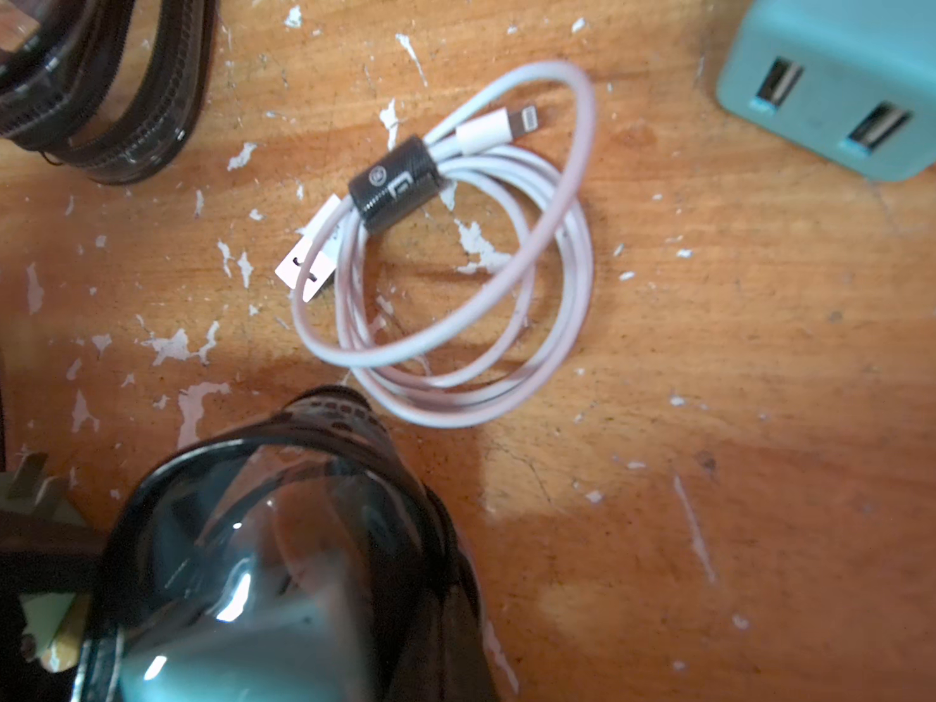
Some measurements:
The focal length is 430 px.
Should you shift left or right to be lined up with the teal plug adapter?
Right

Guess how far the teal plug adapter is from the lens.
7.0 cm

